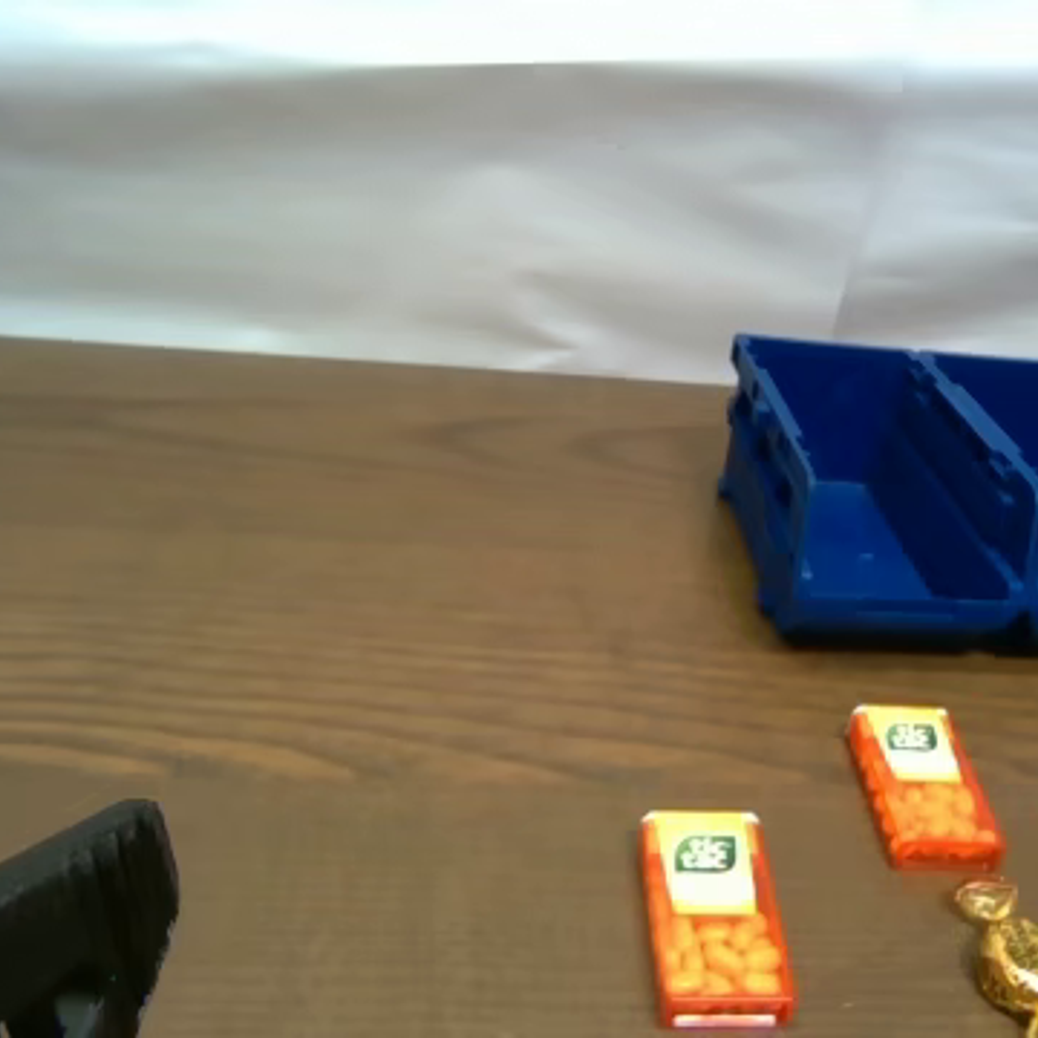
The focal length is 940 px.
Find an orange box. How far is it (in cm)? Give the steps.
Pixel: (719, 941)
Endpoints: (652, 925), (778, 911)
Size in the image = sqrt((778 - 652)**2 + (925 - 911)**2) = 127 px
Real size ~ 3.8 cm
Distance from the camera = focal length * real size / size in the image = 940 * 3.8 / 127 = 28.1 cm
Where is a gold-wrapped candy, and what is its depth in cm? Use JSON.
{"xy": [1019, 952], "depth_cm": 28.6}
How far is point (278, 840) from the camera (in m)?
0.30
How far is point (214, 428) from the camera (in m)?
0.52
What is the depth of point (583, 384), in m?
0.62
